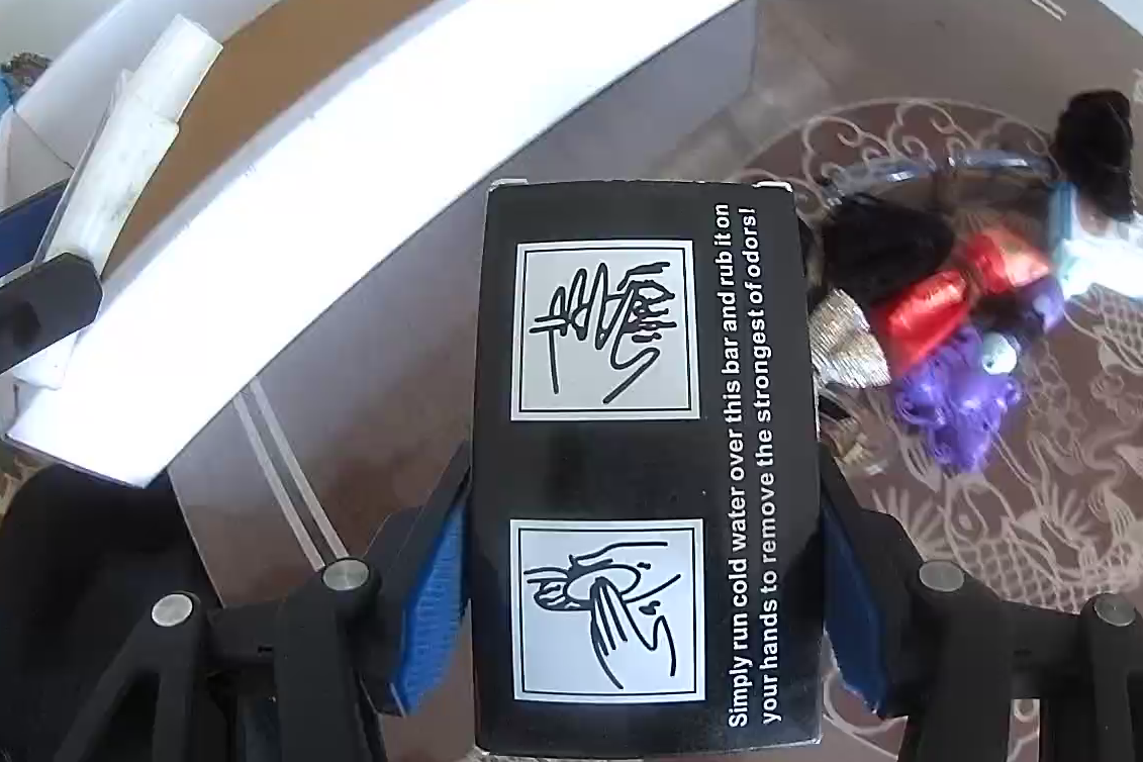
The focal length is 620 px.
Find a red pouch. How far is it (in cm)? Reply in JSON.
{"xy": [943, 307], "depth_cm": 23.9}
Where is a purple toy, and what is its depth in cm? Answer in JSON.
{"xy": [962, 400], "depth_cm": 22.4}
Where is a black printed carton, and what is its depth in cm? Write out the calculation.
Location: (644, 479)
Edge pixels: (473, 469), (819, 469)
Apparent size = 819 - 473 = 346 px
True size ≈ 5.9 cm
Distance from the camera = focal length * true size / apparent size = 620 * 5.9 / 346 = 10.6 cm
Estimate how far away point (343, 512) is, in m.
0.241
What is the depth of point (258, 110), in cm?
35.7
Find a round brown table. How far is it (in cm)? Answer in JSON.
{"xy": [1132, 559], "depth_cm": 20.0}
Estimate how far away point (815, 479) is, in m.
0.100
